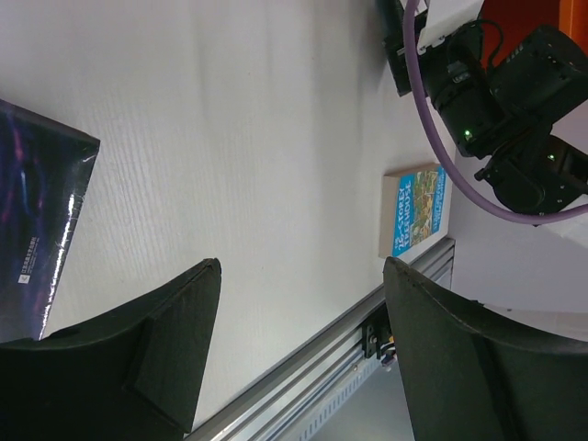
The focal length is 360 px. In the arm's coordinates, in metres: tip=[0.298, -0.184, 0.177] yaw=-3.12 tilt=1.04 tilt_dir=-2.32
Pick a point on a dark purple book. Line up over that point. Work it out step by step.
Dark purple book: pixel (48, 156)
Where the gripper would land: (127, 218)
Gap right in the picture ≈ -0.052 m
Gap up in the picture ≈ 0.046 m
Picture right, in the arm's axes = (cos(yaw), sin(yaw)) = (cos(-3.12), sin(-3.12)) = (-1.000, -0.022)
Picture up, in the arm's axes = (-sin(yaw), cos(yaw)) = (0.022, -1.000)
Move = gap right · picture right + gap up · picture up = -0.052 · (-1.000, -0.022) + 0.046 · (0.022, -1.000) = (0.053, -0.045) m
Goal = tip + move = (0.298, -0.184) + (0.053, -0.045) = (0.351, -0.229) m
Length of the move = √(0.053² + (-0.045)²) = 0.070 m
Lined up already (within 0.02 m)? 0.070 ≥ 0.02, so no
